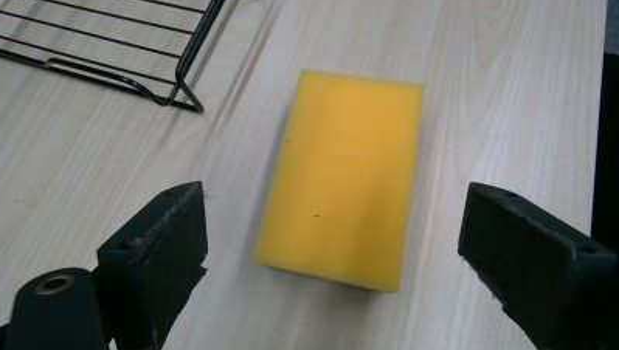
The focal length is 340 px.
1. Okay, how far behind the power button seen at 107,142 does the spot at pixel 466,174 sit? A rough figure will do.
No power button in view, so I can't say.
